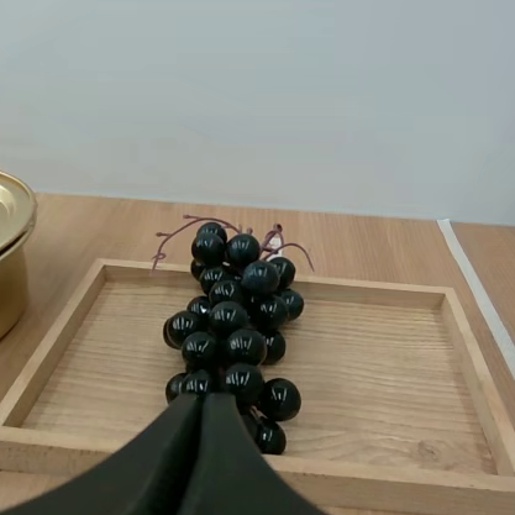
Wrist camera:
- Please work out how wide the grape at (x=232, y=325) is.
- 2.0 cm
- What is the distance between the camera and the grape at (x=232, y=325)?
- 25.1 cm
